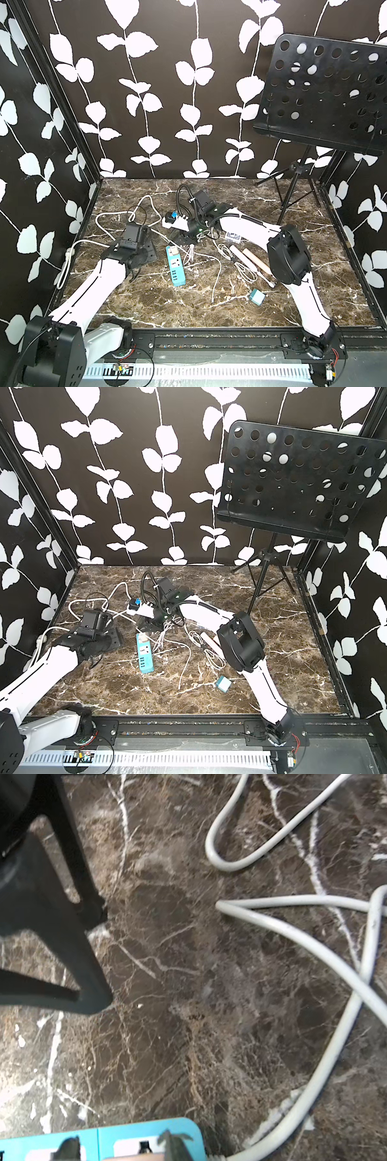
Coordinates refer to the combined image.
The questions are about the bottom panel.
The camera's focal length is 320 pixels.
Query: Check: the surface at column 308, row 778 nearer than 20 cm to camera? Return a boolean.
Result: false
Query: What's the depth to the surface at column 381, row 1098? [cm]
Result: 22.6 cm
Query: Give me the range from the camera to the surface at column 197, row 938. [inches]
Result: 10.7 in
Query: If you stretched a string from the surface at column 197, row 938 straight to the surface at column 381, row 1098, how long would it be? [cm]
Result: 15.3 cm
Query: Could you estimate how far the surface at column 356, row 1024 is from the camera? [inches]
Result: 9.8 in
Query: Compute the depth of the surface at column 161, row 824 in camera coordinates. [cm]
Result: 33.8 cm
